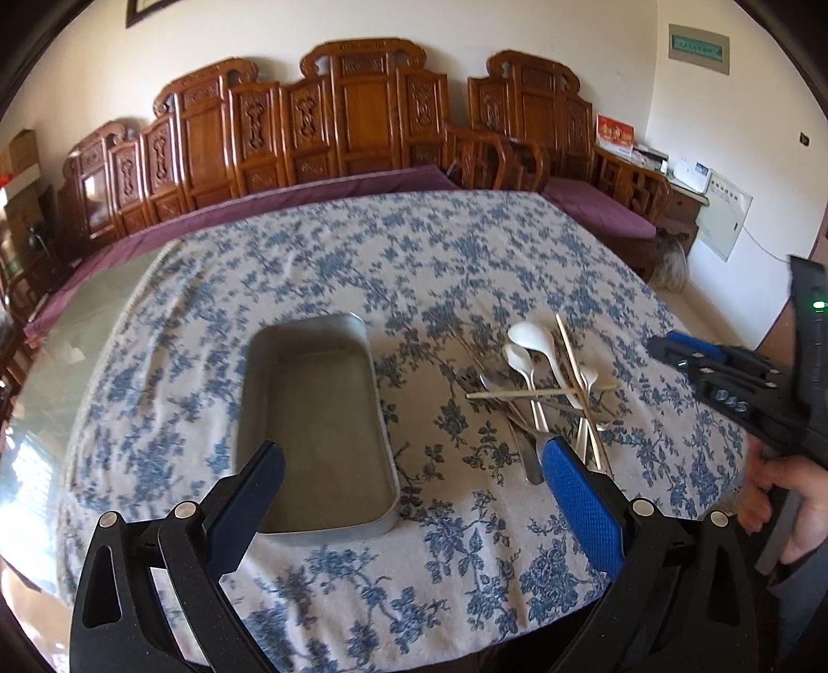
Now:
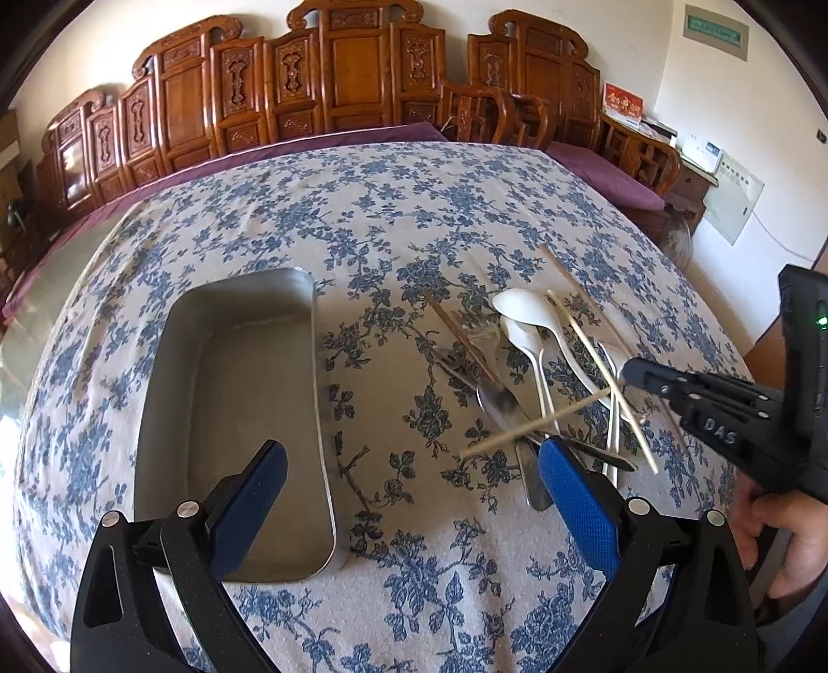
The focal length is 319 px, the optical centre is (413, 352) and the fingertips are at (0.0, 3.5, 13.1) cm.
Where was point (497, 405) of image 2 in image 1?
[501, 410]
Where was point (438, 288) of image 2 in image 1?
[453, 326]
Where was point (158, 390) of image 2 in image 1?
[245, 404]
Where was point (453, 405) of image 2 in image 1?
[469, 411]
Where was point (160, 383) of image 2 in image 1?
[246, 399]
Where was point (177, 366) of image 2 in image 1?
[255, 388]
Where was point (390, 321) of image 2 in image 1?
[420, 353]
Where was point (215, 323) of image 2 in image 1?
[279, 354]
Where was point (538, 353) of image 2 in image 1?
[530, 373]
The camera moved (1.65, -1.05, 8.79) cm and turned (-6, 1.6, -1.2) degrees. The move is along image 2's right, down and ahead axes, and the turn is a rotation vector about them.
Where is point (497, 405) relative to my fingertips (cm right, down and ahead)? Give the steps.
Same point in image 1: (501, 410)
Lens distortion: too large to triangulate
Depth ≈ 21.9 cm
Right of the camera ≈ 6.0 cm
Down from the camera ≈ 3.8 cm
From the fingertips = (right, down, depth) - fingertips = (6.0, 3.8, 21.9) - (0.0, 3.5, 13.1) = (6.0, 0.3, 8.8) cm
If I closed now, would that point be between the fingertips? no
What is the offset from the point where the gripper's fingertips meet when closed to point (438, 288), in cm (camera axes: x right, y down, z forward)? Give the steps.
Same point in image 1: (453, 326)
Lens distortion: small
With the camera's turn undone = (453, 326) rotated by (6, -1.6, 1.2) degrees = (445, 293)
Shift in x = 445 - 438 = 7 px, too small to triangulate
Depth ≈ 29.4 cm
Right of the camera = (x - centre x) · depth / focal length = (438 - 413) · 29.4 / 319 = 2.3 cm
Down from the camera = (y - centre y) · depth / focal length = (288 - 352) · 29.4 / 319 = -5.9 cm
From the fingertips = (right, down, depth) - fingertips = (2.3, -5.9, 29.4) - (0.0, 3.5, 13.1) = (2.3, -9.4, 16.3) cm
If I closed now, would that point be between the fingertips? no
